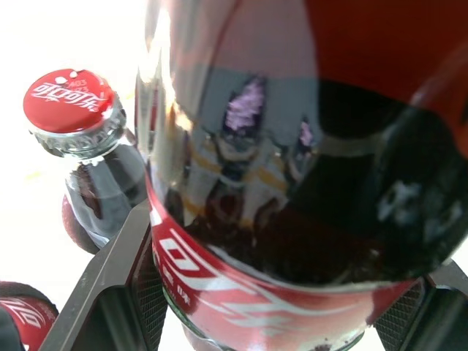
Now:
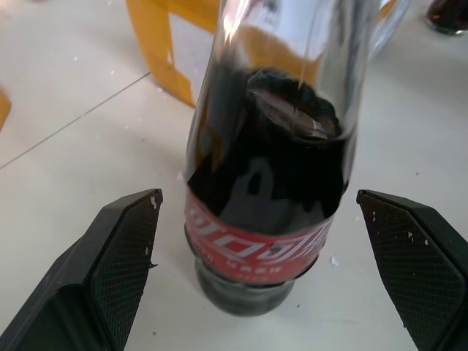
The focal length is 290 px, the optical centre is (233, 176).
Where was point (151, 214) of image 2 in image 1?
on the gripper
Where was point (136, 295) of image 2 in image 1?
on the gripper
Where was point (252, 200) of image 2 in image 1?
moved
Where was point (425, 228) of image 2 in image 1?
on the gripper
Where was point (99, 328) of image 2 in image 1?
on the gripper
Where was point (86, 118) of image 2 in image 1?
out of view
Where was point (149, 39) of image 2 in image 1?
out of view
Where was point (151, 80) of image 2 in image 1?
out of view
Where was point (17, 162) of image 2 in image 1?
out of view
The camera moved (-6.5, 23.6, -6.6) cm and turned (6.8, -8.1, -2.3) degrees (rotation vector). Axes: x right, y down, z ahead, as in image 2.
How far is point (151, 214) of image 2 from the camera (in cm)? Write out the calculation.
Same point in image 1: it moves with the camera, so can't triangulate
Estimated depth ≈ 9.2 cm
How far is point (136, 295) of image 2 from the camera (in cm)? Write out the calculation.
Same point in image 1: it moves with the camera, so can't triangulate
Estimated depth ≈ 7.7 cm
